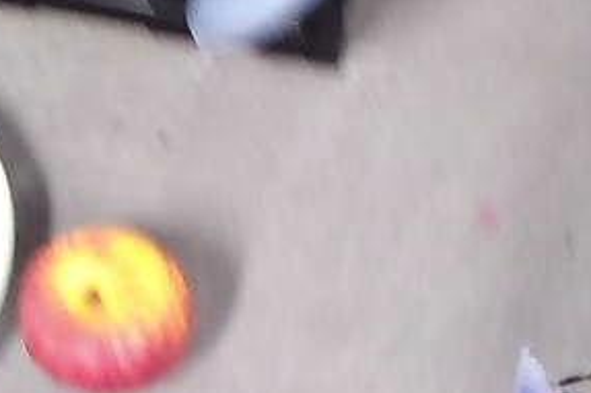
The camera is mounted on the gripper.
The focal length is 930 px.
### Would you mind estimating how wide the apple is? I need it in cm. Reply in plain English.
Something like 7 centimetres.

### What distance is the apple from the camera at? I need it in cm. Reply in plain English.
Roughly 38 centimetres.

